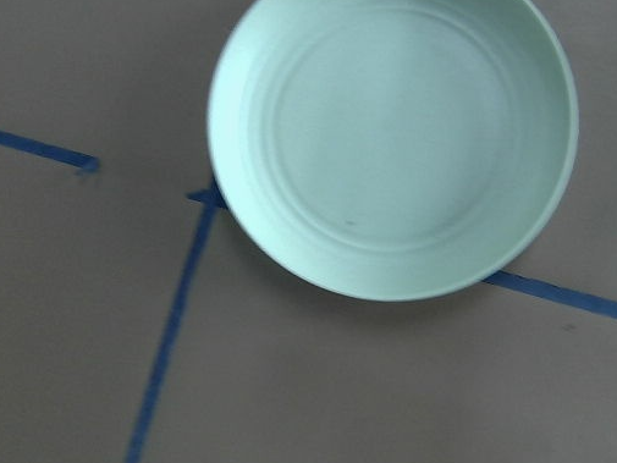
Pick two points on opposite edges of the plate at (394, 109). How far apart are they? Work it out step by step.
Actual span ≈ 22.9 cm
Edge pixels: (208, 122), (577, 122)
Span in pixels = 577 − 208 = 369 px
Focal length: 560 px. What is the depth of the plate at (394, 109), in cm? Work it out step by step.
Depth = focal length × actual span ÷ span in pixels = 560 × 22.9 ÷ 369 = 34.8 cm
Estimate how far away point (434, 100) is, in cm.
37.4
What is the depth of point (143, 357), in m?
0.38
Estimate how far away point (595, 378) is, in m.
0.34
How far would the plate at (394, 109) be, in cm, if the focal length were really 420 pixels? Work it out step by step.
Depth = focal length × actual span ÷ span in pixels = 420 × 22.9 ÷ 369 = 26.1 cm
